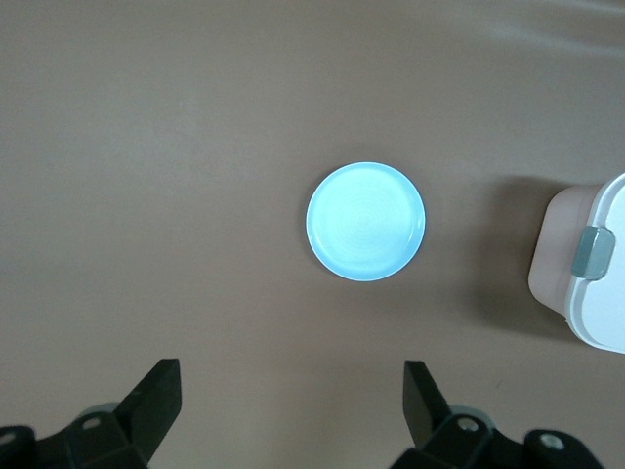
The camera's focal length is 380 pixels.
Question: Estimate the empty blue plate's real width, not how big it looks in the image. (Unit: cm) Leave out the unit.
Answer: 19

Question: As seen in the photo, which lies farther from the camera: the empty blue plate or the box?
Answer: empty blue plate

